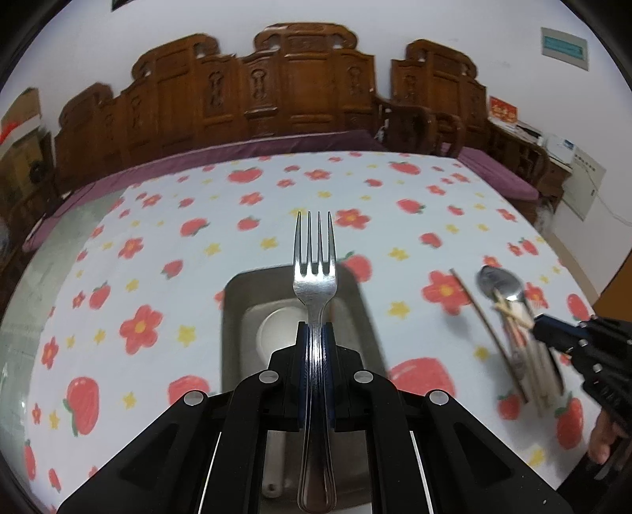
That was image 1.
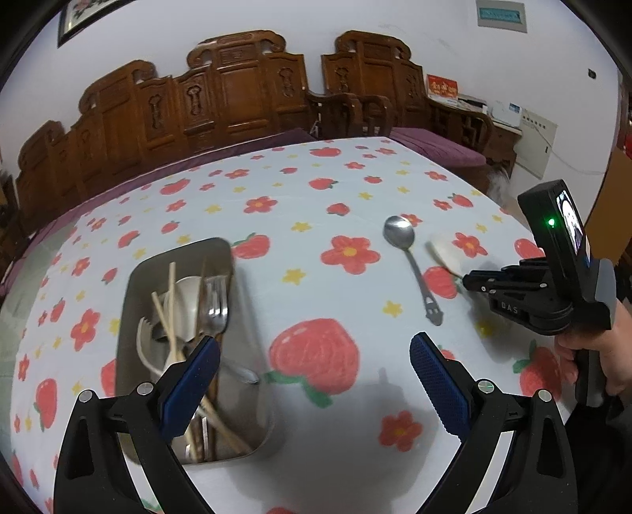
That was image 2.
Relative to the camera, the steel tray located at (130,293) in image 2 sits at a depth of 194 mm.
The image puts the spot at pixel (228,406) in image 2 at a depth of 169 mm.
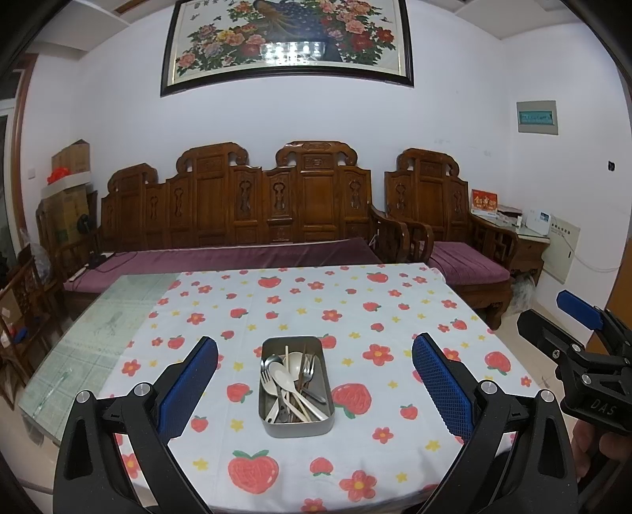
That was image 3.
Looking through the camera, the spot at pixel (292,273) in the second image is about 274 mm away.
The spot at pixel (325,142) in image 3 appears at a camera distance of 1410 mm.
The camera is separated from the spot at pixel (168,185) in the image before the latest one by 497 mm.
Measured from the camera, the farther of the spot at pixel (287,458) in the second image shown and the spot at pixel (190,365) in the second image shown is the spot at pixel (287,458) in the second image shown.
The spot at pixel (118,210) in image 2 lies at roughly 443 mm from the camera.
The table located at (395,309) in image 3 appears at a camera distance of 679 mm.
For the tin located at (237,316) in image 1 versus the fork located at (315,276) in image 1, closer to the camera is the fork.
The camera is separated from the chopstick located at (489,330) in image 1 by 232 mm.
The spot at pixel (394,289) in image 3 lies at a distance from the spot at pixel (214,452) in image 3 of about 694 mm.
